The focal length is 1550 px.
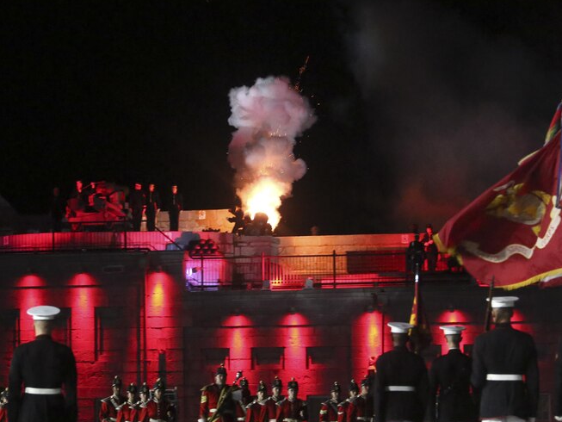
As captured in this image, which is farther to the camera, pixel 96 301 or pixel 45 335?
pixel 96 301

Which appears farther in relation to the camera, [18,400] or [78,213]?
[78,213]

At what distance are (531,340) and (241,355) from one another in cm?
2385

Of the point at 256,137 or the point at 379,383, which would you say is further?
the point at 256,137

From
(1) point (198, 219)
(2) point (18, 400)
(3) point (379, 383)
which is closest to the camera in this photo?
(2) point (18, 400)

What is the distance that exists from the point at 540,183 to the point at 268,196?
31410 millimetres

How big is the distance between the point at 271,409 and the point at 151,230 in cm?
1562

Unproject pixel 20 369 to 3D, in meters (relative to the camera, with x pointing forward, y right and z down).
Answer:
(15.24, -2.56, 1.55)

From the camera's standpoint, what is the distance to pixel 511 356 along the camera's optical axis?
1557 cm

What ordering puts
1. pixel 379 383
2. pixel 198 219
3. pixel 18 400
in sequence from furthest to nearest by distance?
pixel 198 219, pixel 379 383, pixel 18 400

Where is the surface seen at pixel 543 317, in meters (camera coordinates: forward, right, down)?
(37.80, 6.43, 2.60)

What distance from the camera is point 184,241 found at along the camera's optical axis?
41.9m

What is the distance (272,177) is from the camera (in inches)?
1977

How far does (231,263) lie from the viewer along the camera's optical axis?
41.4 meters

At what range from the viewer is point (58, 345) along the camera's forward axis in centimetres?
1523

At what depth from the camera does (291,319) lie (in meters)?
39.2

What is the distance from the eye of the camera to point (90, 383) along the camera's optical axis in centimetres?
3956

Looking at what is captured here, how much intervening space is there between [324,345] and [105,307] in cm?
574

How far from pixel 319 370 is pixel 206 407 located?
1129cm

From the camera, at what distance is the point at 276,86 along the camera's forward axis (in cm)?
5136

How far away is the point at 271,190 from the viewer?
50.3 meters

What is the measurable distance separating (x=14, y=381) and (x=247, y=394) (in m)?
13.8

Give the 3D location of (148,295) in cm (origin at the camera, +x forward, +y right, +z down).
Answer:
(3997, -341, 218)
